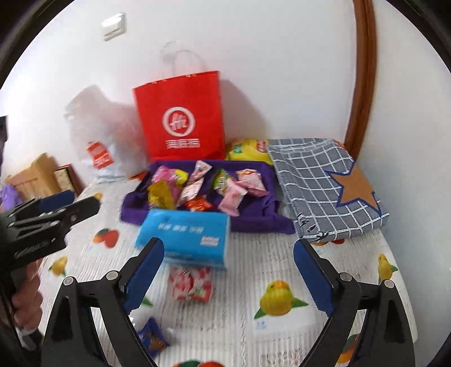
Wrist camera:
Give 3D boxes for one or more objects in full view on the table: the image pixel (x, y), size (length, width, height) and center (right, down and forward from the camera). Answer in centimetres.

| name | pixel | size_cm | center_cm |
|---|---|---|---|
| red and white snack packet | [184, 283] | [6.9, 5.6, 2.2] | [-5.7, 15.7, 23.6] |

